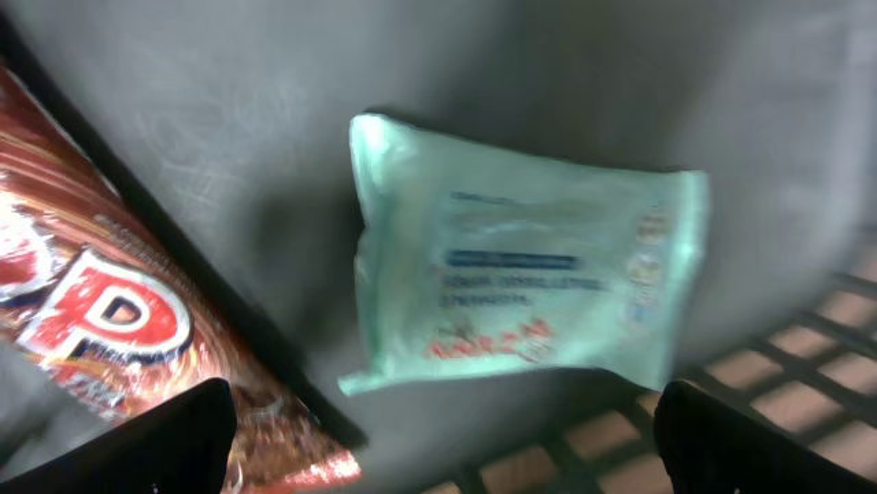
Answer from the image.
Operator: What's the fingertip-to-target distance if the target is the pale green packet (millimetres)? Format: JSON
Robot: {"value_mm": 63}
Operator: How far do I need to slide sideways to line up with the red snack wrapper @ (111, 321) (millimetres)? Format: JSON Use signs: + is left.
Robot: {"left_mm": 82}
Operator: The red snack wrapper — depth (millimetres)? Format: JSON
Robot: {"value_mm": 111}
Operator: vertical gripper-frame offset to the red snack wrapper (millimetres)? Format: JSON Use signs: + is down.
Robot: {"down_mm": -7}
